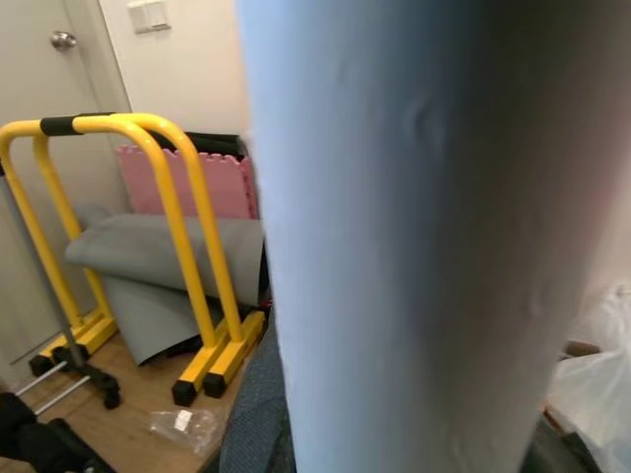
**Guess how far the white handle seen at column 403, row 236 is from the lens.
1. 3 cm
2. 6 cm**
2

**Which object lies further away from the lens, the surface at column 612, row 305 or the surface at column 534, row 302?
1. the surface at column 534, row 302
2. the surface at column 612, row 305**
2

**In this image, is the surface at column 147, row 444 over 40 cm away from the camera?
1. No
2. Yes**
2

